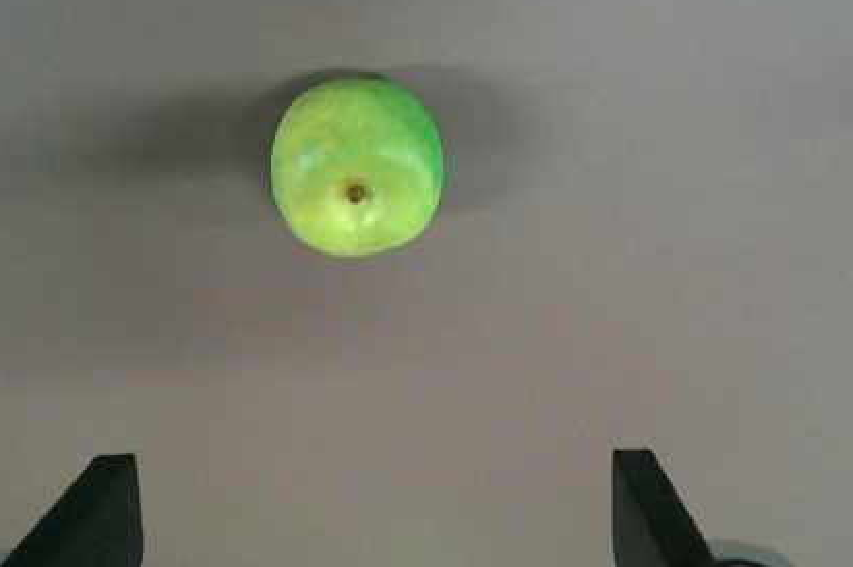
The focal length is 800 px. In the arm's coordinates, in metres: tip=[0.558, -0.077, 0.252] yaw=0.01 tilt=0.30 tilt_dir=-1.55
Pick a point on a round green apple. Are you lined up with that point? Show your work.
Round green apple: pixel (359, 164)
Going straight down, the gripper lands at: (396, 125)
Error right in the image: about -0.016 m
Error up in the image: about -0.014 m
Image right, in the arm's axes = (cos(yaw), sin(yaw)) = (cos(0.01), sin(0.01)) = (1.000, 0.010)
Image up, in the arm's axes = (-sin(yaw), cos(yaw)) = (-0.010, 1.000)
Move = error right * image right + error up * image up = -0.016 * (1.000, 0.010) + (-0.014) * (-0.010, 1.000) = (-0.016, -0.014) m
New position = tip + move = (0.558, -0.077) + (-0.016, -0.014) = (0.542, -0.091) m
Length of the move = sqrt((-0.016)^2 + (-0.014)^2) = 0.021 m
Lined up (within 0.02 m)? 0.021 >= 0.02, so no
